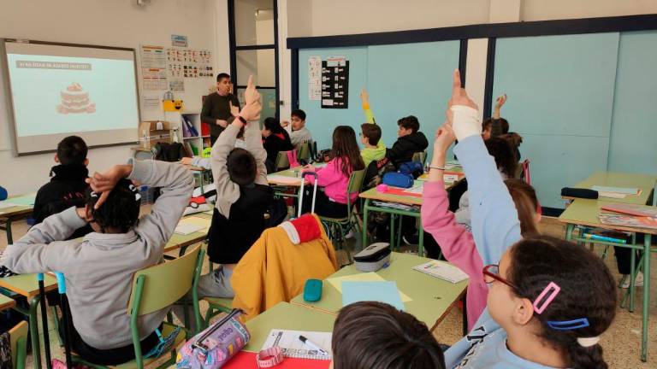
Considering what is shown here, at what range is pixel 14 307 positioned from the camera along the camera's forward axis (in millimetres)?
2068

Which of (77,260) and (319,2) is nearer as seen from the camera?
(77,260)

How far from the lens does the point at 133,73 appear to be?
22.1ft

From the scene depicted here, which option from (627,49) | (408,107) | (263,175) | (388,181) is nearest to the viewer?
(263,175)

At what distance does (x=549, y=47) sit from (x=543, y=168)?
56.3 inches

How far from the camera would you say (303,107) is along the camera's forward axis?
7496mm

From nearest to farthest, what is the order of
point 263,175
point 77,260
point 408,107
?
point 77,260, point 263,175, point 408,107

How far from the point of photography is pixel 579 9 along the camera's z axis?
5582 millimetres

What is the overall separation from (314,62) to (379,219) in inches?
138

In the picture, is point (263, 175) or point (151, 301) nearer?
point (151, 301)

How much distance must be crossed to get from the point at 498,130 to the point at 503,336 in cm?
389

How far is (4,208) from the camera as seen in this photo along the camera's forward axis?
337 cm

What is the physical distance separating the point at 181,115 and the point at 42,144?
1942mm

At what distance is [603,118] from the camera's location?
210 inches

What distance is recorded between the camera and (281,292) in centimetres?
203

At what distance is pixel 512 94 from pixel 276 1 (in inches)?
151

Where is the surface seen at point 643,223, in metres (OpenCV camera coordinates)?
(1.84, 0.23, 2.73)

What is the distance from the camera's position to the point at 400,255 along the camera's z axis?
7.66ft

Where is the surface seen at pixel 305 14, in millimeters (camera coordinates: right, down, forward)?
(-364, -2740, 7520)

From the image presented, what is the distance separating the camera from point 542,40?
546 cm

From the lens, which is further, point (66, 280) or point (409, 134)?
point (409, 134)

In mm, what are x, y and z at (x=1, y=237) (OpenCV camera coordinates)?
(-3485, 569, 4988)

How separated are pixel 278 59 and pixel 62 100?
317 cm
